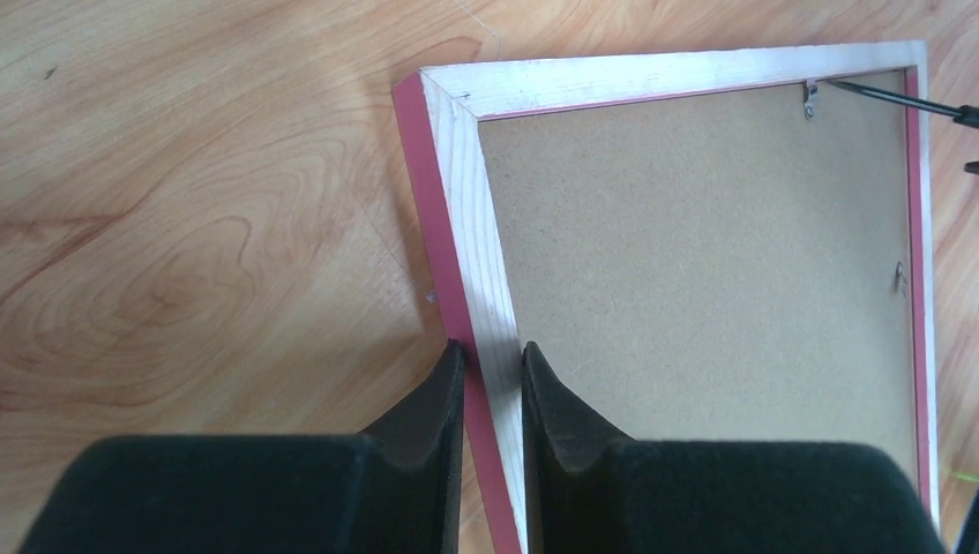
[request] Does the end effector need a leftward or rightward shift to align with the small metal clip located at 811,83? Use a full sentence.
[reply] The small metal clip located at 811,83 is positioned to the gripper's right.
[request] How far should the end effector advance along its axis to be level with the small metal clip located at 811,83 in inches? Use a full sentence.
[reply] Depth-wise, along the approach, the small metal clip located at 811,83 lies in front of the fingers by 5.9 in.
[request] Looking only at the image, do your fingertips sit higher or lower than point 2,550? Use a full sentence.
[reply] In the image, the fingertips appear higher than point 2,550.
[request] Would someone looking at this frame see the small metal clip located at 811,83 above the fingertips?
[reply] Yes.
